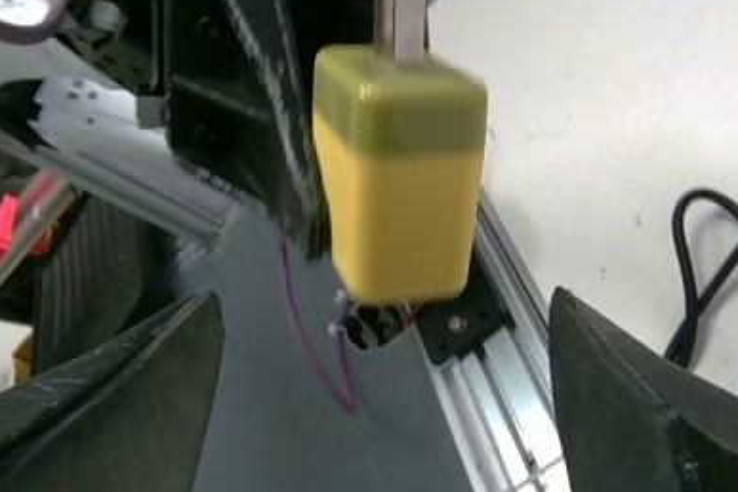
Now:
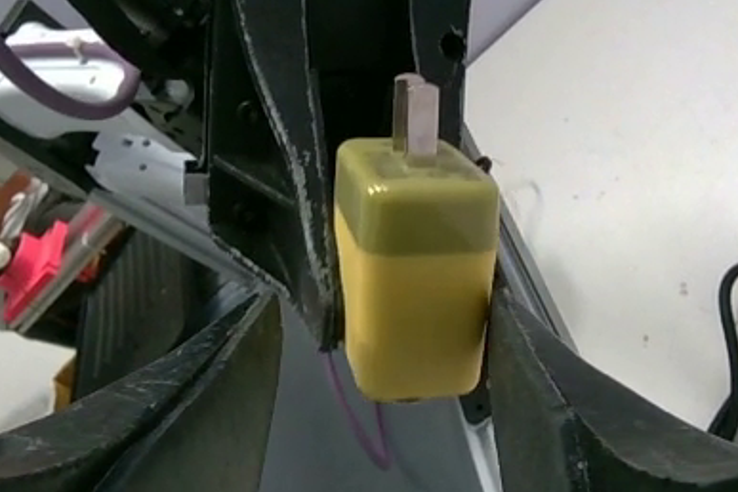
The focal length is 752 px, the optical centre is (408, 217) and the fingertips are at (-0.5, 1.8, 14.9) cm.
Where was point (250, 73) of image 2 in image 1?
out of view
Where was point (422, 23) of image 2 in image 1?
out of view
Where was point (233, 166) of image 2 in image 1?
[196, 85]
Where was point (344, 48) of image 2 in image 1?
out of view
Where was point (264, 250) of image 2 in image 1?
[233, 170]
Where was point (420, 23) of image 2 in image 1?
out of view
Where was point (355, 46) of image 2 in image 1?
out of view
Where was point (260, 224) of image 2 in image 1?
[225, 145]
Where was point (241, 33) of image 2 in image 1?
out of view
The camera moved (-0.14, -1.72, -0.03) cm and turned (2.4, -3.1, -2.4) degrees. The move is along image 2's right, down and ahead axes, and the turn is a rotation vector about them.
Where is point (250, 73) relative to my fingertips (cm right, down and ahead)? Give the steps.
In image 1: out of view, so can't triangulate
Depth by eye: about 18.7 cm
Right of the camera = (x - centre x) * depth / focal length = (250 - 408) * 18.7 / 752 = -3.9 cm
Down from the camera = (y - centre y) * depth / focal length = (73 - 217) * 18.7 / 752 = -3.6 cm
From the fingertips = (right, down, depth) - fingertips = (-3.9, -3.6, 18.7) - (-0.5, 1.8, 14.9) = (-3.4, -5.4, 3.8) cm
Between the fingers? no
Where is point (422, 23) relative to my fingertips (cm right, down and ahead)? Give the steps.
In image 1: out of view, so can't triangulate
Depth by eye: about 20.2 cm
Right of the camera = (x - centre x) * depth / focal length = (422 - 408) * 20.2 / 752 = 0.4 cm
Down from the camera = (y - centre y) * depth / focal length = (23 - 217) * 20.2 / 752 = -5.2 cm
From the fingertips = (right, down, depth) - fingertips = (0.4, -5.2, 20.2) - (-0.5, 1.8, 14.9) = (0.9, -7.0, 5.3) cm
Between the fingers? no
